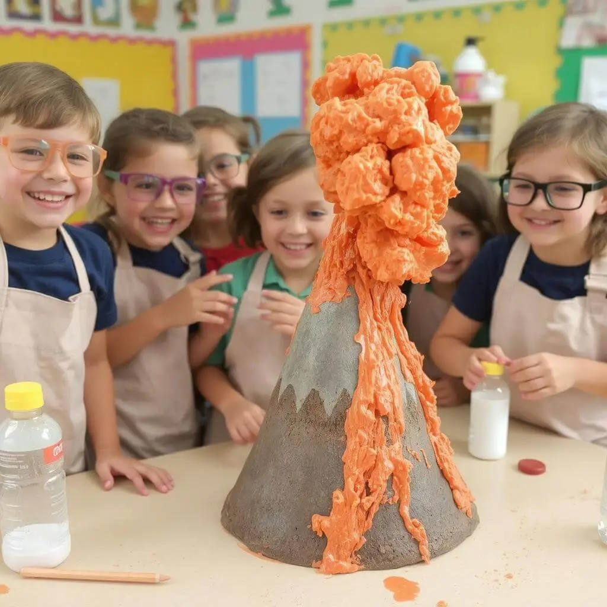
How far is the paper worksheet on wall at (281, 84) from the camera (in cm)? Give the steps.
Edges: (280, 52), (280, 117)
Real size across the line of sight ≈ 37.8 cm
Apparent size = 117 - 52 = 65 px
Focal length ≈ 650 px
Depth = focal length · real size / apparent size = 650 · 37.8 / 65 = 378.0 cm
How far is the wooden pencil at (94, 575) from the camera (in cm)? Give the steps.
Edges: (19, 572), (169, 579)
Real size across the line of sight ≈ 19.1 cm
Apparent size = √((169 - 19)² + (579 - 572)²) = 150 px
Depth = focal length · real size / apparent size = 650 · 19.1 / 150 = 82.8 cm
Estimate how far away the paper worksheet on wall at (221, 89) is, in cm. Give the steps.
Edges: (235, 57), (235, 114)
Real size across the line of sight ≈ 35.8 cm
Apparent size = 114 - 57 = 57 px
Depth = focal length · real size / apparent size = 650 · 35.8 / 57 = 408.2 cm
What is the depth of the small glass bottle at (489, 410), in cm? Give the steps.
Edges: (492, 362), (486, 460)
Real size across the line of sight ≈ 18.1 cm
Apparent size = √((492 - 486)² + (460 - 362)²) = 98 px
Depth = focal length · real size / apparent size = 650 · 18.1 / 98 = 120.1 cm
